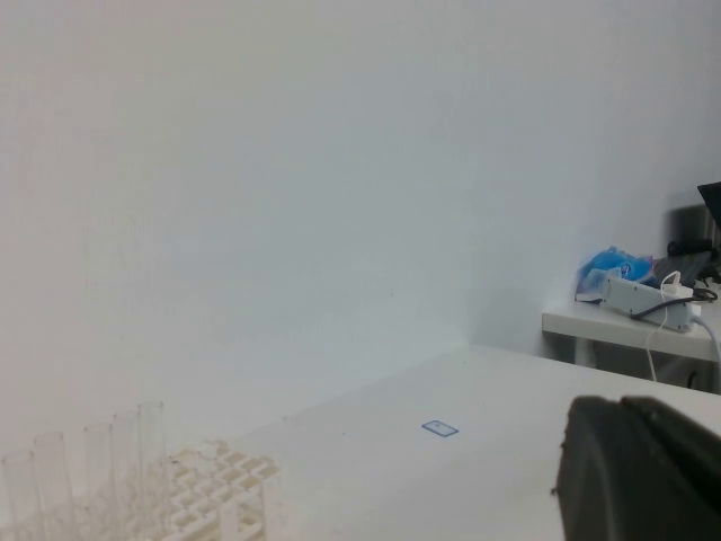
I need to know which is nearer the camera, the spot at pixel (466, 416) or the spot at pixel (664, 340).
the spot at pixel (466, 416)

I need to know which is nearer the camera, the spot at pixel (261, 109) or the spot at pixel (686, 215).
the spot at pixel (261, 109)

I need to know which is nearer the camera, the spot at pixel (108, 35) or the spot at pixel (54, 480).
the spot at pixel (54, 480)

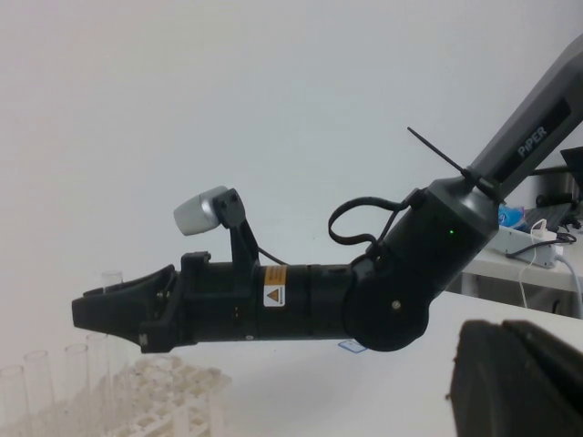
I need to know which is nearer the camera, the spot at pixel (393, 92) or the spot at pixel (33, 40).
the spot at pixel (33, 40)

I need to know which is nearer the camera, the spot at pixel (405, 163) or the spot at pixel (435, 248).
the spot at pixel (435, 248)

I need to know which is nearer the camera, the spot at pixel (567, 423) or the spot at pixel (465, 288).
the spot at pixel (567, 423)

